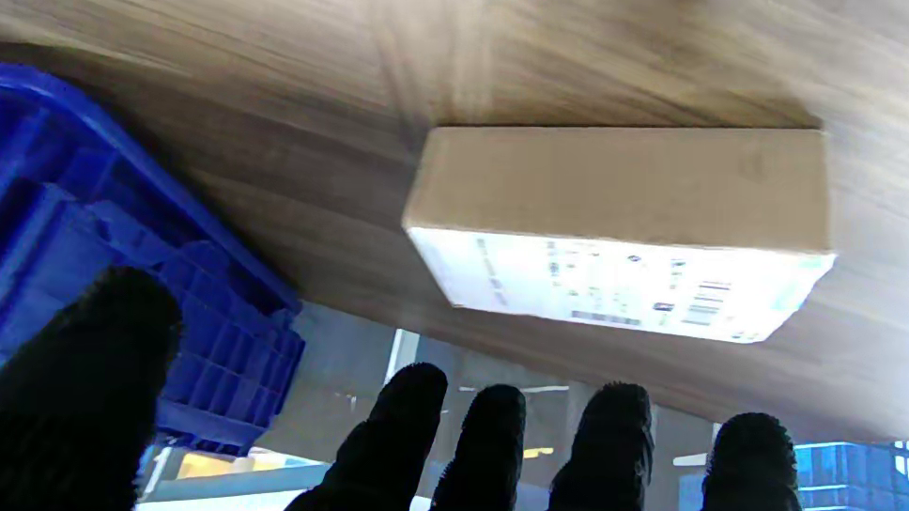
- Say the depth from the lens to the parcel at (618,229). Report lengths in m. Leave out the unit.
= 0.160
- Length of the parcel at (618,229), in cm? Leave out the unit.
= 12.9
